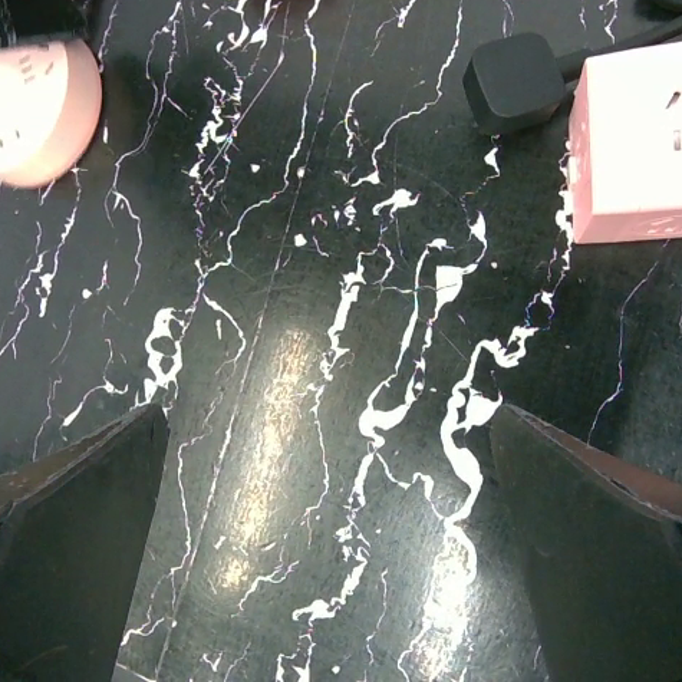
(1) For alignment with the white cube socket, what lateral step should the arm take, in cm? Tell me briefly.
Solution: 12.0 centimetres to the right, roughly.
(2) Does the black plug appear on the left or right relative to the tool tip? Tell me briefly.
Solution: I'm going with right.
(3) Still short of the white cube socket after the jaws advance 6 centimetres straight ahead? True or false?
Solution: true
